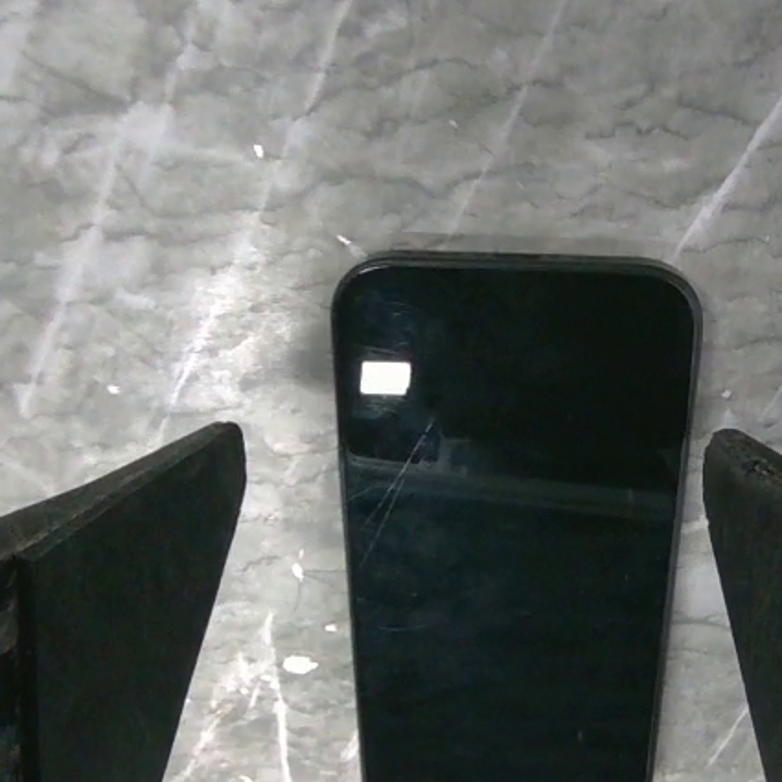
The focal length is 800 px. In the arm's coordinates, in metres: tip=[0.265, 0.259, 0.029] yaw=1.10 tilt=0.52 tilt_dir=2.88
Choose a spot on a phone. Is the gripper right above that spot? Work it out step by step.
Phone: pixel (514, 359)
Going straight down, the gripper lands at: (484, 407)
Gap right in the image: about 0.006 m
Gap up in the image: about 0.011 m
Image right, in the arm's axes = (cos(yaw), sin(yaw)) = (cos(1.10), sin(1.10)) = (0.454, 0.891)
Image up, in the arm's axes = (-sin(yaw), cos(yaw)) = (-0.891, 0.454)
Move = gap right * image right + gap up * image up = 0.006 * (0.454, 0.891) + 0.011 * (-0.891, 0.454) = (-0.007, 0.010) m
Target = tip + move = (0.265, 0.259) + (-0.007, 0.010) = (0.258, 0.269) m
Distance to move = sqrt((-0.007)^2 + 0.010^2) = 0.012 m
Lined up (within 0.02 m)? 0.012 < 0.02, so yes
